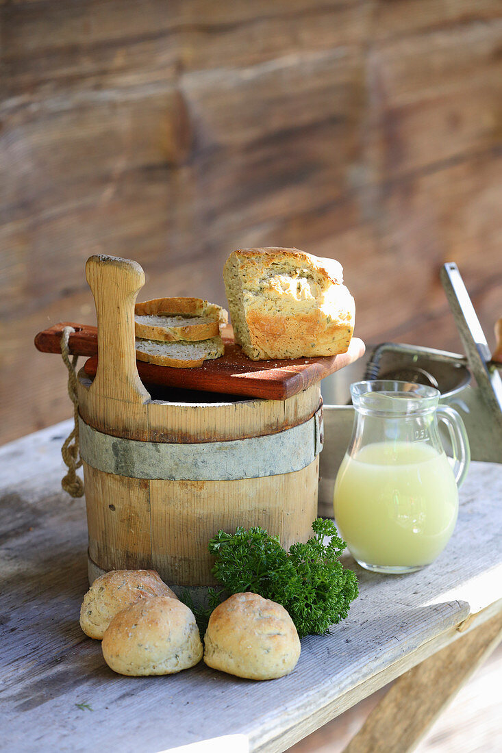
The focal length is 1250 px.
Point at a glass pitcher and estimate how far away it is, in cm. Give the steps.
Location: (398, 477)
Opposite edges: (392, 572), (406, 383)
Apparent size = sqrt((406 - 392)^2 + (572 - 383)^2) = 190 px
Actual size: about 18.7 cm
Distance = focal length * actual size / apparent size = 1250 * 18.7 / 190 = 123.0 cm
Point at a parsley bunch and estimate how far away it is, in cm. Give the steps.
Location: (289, 573)
Opposite edges: (209, 543), (355, 596)
Apparent size = sqrt((355 - 209)^2 + (596 - 543)^2) = 155 px
Actual size: about 14.1 cm
Distance = focal length * actual size / apparent size = 1250 * 14.1 / 155 = 113.7 cm
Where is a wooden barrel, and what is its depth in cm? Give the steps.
Location: (182, 456)
Opposite edges: (88, 261), (286, 546)
Apparent size = sqrt((286 - 88)^2 + (546 - 261)^2) = 347 px
Actual size: about 32.1 cm
Distance = focal length * actual size / apparent size = 1250 * 32.1 / 347 = 115.6 cm
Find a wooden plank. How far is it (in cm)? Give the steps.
Location: (216, 369)
Opposite edges: (37, 347), (360, 356)
Apparent size = sqrt((360 - 37)^2 + (356 - 347)^2) = 323 px
Actual size: about 30.2 cm
Distance = focal length * actual size / apparent size = 1250 * 30.2 / 323 = 116.9 cm
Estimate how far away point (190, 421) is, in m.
1.123
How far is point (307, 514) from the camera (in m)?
1.218
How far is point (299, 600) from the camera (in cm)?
111.1
